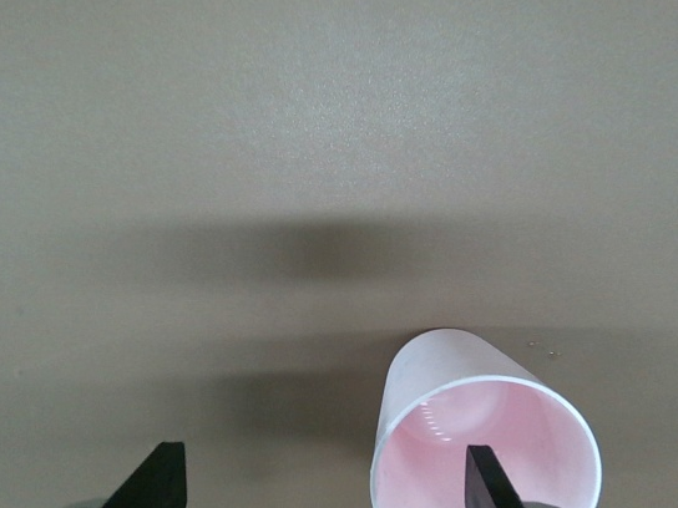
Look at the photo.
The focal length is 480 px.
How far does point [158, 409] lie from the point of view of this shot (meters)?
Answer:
0.237 meters
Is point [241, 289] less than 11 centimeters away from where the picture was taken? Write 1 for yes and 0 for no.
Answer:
0
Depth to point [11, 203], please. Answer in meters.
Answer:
0.223 meters
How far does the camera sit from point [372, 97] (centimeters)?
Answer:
21.2 centimeters
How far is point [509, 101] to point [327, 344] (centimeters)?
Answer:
13.7 centimeters
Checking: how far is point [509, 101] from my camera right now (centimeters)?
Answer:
21.0 centimeters
